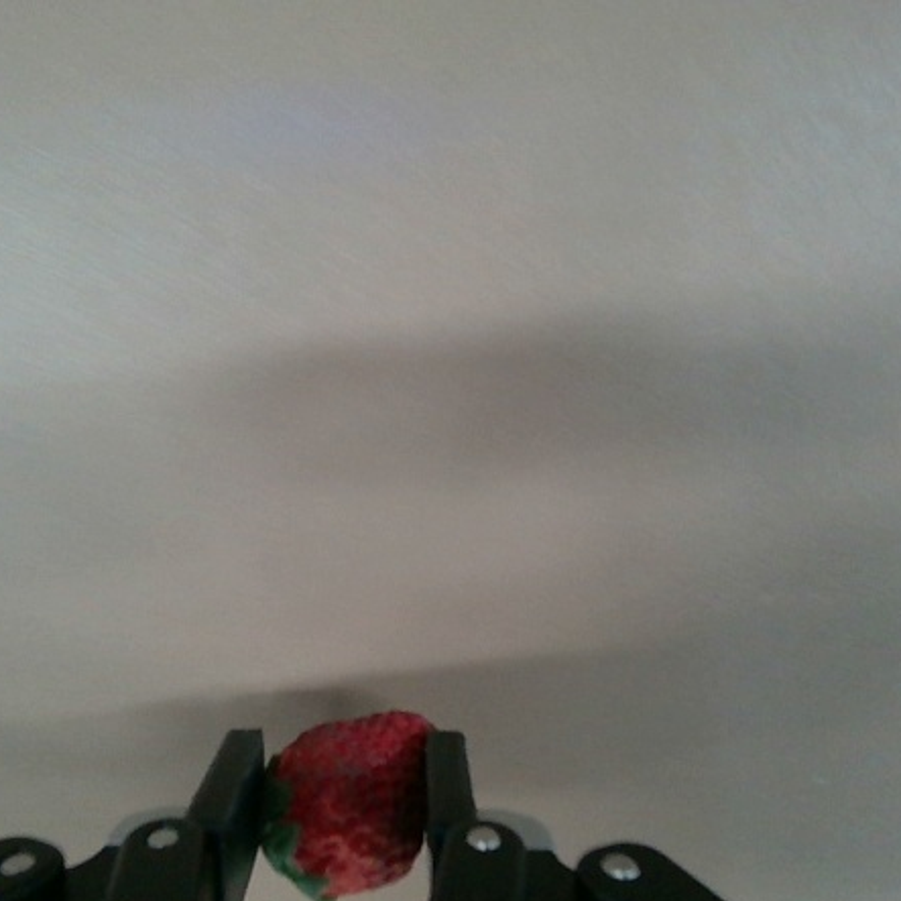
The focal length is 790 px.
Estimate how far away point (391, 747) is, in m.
0.148
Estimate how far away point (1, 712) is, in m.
0.180
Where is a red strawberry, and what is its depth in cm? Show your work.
Location: (346, 784)
Endpoints: (340, 896), (351, 720)
Size in pixels = sqrt((351 - 340)^2 + (896 - 720)^2) = 176 px
Actual size ≈ 3.1 cm
Distance from the camera = focal length * actual size / size in pixels = 790 * 3.1 / 176 = 13.9 cm
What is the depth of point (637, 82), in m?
0.153
